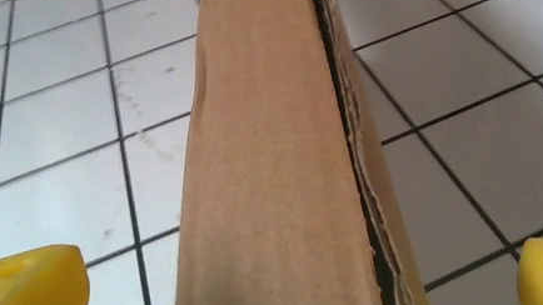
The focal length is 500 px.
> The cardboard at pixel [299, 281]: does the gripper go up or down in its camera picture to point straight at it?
down
